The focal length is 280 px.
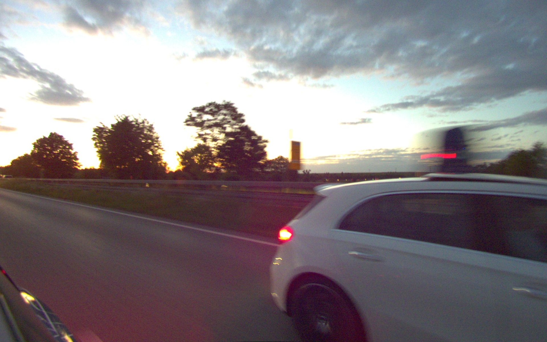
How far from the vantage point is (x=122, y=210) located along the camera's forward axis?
39.0ft

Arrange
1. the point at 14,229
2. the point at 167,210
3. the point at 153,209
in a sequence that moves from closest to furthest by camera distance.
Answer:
the point at 14,229
the point at 167,210
the point at 153,209

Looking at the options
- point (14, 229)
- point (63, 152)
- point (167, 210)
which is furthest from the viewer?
point (63, 152)

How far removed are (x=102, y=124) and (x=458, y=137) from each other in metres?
51.8

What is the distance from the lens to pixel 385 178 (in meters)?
2.64

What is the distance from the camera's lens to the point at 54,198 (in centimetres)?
1924

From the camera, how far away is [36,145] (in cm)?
7624

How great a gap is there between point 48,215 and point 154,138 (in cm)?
4033

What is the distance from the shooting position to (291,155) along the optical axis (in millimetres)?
24497

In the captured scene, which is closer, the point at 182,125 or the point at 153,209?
the point at 153,209

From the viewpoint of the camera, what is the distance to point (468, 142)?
11.7 meters

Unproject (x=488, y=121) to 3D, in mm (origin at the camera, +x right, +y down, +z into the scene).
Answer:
(8775, -1873, 11381)

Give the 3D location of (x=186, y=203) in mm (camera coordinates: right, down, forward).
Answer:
(-3506, 1362, 12064)

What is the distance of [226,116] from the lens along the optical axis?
1228 inches

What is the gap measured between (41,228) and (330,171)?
8792 millimetres

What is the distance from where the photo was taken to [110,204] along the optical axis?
518 inches

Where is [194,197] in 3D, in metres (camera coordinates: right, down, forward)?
(-3.17, 1.15, 12.05)

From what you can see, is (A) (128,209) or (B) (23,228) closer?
(B) (23,228)

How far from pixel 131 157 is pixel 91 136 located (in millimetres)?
13939

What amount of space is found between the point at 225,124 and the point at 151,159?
16702 mm

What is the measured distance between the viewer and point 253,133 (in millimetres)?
30572

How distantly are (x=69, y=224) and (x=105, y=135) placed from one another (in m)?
46.2

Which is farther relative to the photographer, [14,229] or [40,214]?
[40,214]
